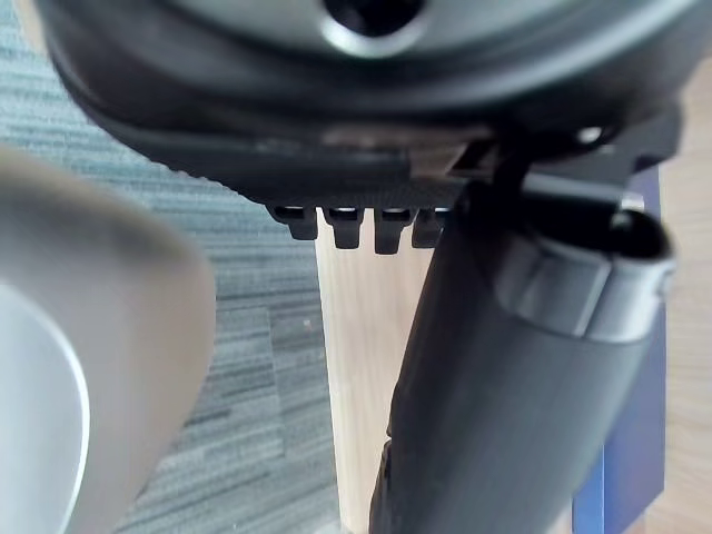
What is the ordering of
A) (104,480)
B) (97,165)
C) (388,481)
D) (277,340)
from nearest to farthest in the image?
(388,481) → (104,480) → (97,165) → (277,340)

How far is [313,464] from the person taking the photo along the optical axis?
2.328ft

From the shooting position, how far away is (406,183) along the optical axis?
0.061 m

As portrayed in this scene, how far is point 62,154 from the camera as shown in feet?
1.582

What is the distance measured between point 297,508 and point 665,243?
824 mm

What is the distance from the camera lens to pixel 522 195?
0.043m

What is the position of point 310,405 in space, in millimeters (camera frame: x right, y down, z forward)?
(-128, 257, 705)

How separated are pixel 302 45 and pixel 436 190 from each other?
1.40 inches

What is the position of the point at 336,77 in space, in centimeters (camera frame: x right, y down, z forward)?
(-0.4, -2.5, 3.9)

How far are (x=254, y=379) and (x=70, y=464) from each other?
49.4cm

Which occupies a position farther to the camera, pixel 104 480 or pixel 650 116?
pixel 104 480

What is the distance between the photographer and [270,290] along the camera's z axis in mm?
655

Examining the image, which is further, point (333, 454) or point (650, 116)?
point (333, 454)

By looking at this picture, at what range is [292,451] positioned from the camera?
26.86 inches

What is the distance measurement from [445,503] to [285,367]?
660mm

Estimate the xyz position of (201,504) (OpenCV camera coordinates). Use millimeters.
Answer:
(-302, 391, 588)

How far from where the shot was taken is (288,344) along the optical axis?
2.217ft

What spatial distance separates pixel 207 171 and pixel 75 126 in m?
0.634

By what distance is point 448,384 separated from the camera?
0.048 meters

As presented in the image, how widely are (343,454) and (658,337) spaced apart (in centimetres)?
61.8

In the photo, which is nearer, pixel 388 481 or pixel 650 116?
pixel 650 116

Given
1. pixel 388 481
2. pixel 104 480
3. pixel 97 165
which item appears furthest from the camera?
pixel 97 165

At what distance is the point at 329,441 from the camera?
73.1 cm
